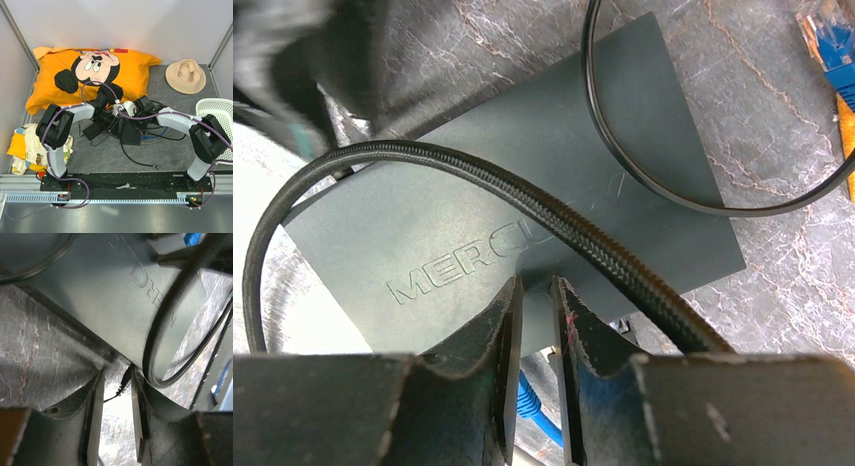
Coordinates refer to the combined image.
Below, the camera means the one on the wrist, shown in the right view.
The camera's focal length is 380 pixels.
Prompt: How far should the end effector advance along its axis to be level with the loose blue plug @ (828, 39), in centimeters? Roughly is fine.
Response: 7

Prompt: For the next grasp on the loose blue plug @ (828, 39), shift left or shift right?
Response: right

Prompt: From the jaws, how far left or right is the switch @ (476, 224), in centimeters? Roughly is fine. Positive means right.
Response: -2

